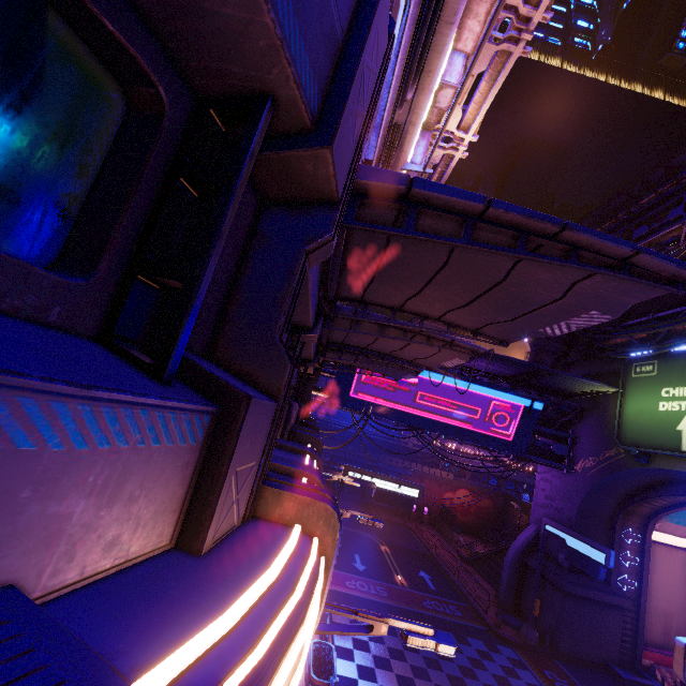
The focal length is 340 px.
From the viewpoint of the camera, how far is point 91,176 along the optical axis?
165 centimetres

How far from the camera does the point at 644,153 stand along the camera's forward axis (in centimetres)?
6512

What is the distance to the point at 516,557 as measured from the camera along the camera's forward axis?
82.6 feet

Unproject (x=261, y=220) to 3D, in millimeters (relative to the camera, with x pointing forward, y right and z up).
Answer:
(2492, -596, 892)

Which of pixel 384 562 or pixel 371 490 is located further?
pixel 371 490

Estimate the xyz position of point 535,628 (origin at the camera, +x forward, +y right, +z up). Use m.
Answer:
(21.22, 11.90, -17.67)

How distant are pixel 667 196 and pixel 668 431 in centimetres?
3976

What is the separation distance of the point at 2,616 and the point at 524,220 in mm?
4421

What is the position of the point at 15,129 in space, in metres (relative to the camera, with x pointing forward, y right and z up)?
(1.36, -1.30, 0.85)

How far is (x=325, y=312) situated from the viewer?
282 inches

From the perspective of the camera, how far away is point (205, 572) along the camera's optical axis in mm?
1448

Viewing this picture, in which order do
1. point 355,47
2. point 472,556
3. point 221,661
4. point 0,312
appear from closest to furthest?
point 221,661, point 0,312, point 355,47, point 472,556

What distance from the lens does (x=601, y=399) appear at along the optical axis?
23.3 meters

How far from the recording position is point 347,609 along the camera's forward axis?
4.71m

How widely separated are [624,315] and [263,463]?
3362cm

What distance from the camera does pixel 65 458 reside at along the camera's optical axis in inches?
40.3

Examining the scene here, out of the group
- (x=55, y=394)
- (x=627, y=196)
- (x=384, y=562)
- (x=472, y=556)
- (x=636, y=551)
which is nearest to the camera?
(x=55, y=394)

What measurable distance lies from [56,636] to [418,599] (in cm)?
2828

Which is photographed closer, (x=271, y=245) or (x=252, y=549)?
(x=252, y=549)

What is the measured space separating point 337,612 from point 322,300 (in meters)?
5.00

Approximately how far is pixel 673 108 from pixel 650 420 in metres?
81.3

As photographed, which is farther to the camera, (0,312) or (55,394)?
(0,312)

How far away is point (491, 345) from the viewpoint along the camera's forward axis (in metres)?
49.8
